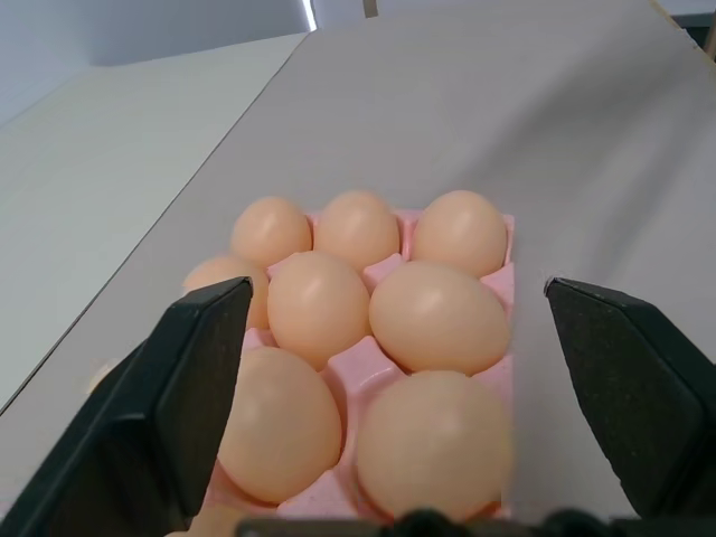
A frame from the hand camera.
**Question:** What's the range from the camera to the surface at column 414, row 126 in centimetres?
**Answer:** 32.8cm

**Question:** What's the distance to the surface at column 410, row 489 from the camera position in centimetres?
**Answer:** 10.6cm

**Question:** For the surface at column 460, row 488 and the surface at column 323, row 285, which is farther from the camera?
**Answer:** the surface at column 323, row 285

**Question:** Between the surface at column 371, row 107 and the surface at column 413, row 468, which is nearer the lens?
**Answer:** the surface at column 413, row 468

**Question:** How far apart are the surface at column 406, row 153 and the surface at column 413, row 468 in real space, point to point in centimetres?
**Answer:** 23.4cm

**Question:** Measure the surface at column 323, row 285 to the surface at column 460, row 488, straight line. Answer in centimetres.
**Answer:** 7.9cm

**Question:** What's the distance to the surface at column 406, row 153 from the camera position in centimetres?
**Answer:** 30.1cm

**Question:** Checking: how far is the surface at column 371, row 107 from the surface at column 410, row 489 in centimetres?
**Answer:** 32.7cm

